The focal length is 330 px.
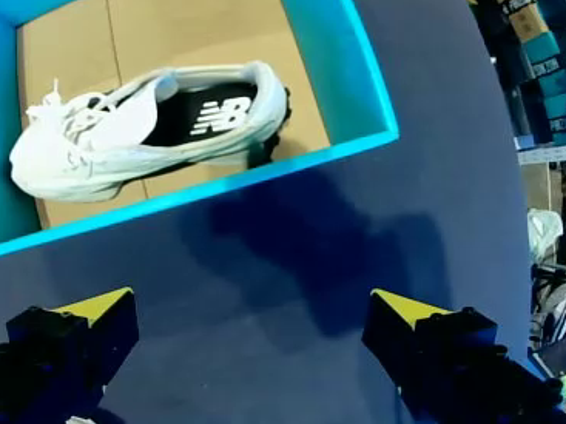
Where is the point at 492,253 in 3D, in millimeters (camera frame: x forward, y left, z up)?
(418, -319, -71)

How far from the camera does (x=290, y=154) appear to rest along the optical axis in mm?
353

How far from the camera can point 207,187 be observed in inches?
8.08

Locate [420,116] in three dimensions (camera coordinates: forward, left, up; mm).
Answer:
(379, -179, 118)

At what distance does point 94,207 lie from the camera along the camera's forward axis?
318 millimetres

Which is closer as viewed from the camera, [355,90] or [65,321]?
[65,321]

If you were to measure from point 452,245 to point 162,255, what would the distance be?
14.50 inches

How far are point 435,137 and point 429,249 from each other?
5.65 inches

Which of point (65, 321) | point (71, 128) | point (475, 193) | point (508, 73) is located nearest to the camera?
point (65, 321)

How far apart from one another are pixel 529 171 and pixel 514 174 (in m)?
1.371

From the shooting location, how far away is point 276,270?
361mm

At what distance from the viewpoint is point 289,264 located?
0.363 meters

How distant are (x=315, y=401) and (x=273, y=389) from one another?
63mm

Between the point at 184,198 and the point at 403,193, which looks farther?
the point at 403,193

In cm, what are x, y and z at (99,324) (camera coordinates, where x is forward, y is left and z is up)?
(7.9, 5.2, -3.4)

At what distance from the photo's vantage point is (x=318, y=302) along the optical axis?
0.372 m

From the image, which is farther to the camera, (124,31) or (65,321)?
(124,31)

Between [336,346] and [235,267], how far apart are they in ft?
0.541

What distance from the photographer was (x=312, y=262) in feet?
1.205

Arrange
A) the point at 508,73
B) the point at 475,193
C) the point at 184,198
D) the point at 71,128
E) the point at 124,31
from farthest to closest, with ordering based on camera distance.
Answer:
the point at 508,73
the point at 475,193
the point at 124,31
the point at 71,128
the point at 184,198

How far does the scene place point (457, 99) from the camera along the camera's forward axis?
0.388 metres

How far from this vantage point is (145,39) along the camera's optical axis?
31.1 cm

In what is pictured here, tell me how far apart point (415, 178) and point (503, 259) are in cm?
22.3
